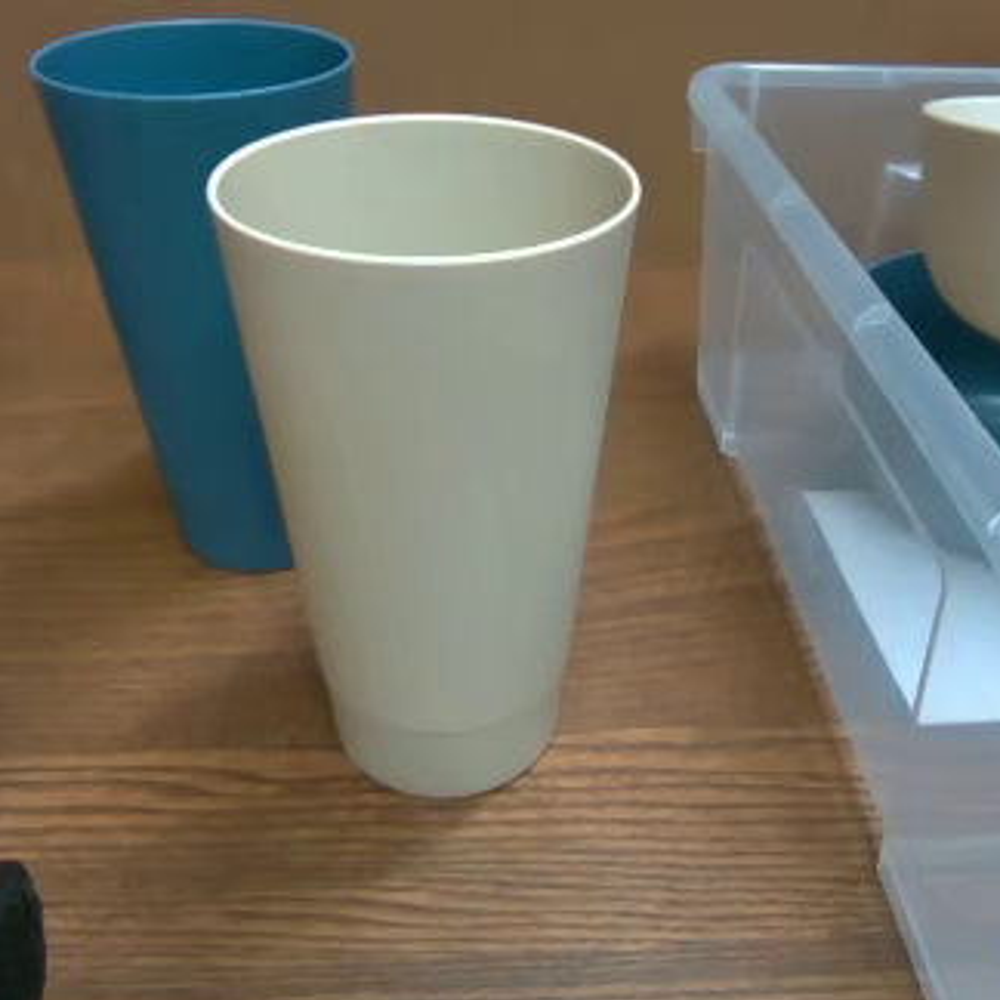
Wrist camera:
1. Please give the three-axis offset from the jaws to the dark blue cup @ [199, 109]. Reply in plain English.
0.087 meters to the left, 0.063 meters up and 0.208 meters forward to reach the dark blue cup @ [199, 109].
